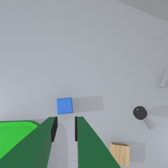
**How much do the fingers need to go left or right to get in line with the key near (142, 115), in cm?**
12.1 cm right

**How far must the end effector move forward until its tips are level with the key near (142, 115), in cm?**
5.9 cm

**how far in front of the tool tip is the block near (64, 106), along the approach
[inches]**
1.7 in

